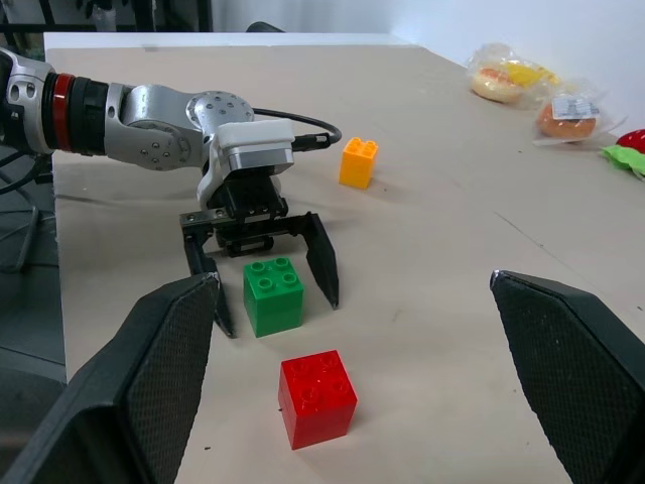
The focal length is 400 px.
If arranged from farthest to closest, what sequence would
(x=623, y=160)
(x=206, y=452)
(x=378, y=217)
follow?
(x=623, y=160) → (x=378, y=217) → (x=206, y=452)

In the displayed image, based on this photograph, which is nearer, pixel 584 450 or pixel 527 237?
pixel 584 450

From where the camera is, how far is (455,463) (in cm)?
20.5

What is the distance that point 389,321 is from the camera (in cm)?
27.6

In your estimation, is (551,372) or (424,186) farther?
(424,186)

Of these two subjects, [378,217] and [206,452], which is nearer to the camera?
[206,452]

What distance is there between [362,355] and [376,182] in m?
0.22

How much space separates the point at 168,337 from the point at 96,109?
10.57 inches

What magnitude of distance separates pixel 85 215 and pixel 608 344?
364mm

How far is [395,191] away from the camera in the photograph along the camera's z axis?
415 millimetres

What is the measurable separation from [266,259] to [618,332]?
0.848ft

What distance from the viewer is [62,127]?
0.28m

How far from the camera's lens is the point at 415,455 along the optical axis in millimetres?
206

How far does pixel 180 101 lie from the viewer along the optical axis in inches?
11.63

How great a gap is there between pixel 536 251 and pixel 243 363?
0.28 meters

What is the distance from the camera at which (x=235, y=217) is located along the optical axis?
0.27 metres

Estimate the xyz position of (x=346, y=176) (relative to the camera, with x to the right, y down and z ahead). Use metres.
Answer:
(0.029, -0.065, 0.401)

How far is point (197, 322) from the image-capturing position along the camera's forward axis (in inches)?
3.35

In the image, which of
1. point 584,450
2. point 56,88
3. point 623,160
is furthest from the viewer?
point 623,160

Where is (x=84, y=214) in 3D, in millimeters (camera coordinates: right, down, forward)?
(-197, -23, 333)

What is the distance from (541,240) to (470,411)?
0.722 feet

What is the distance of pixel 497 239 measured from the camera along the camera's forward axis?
37.0 cm

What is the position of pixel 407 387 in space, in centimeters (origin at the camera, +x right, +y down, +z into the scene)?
(5.4, 8.7, 23.7)
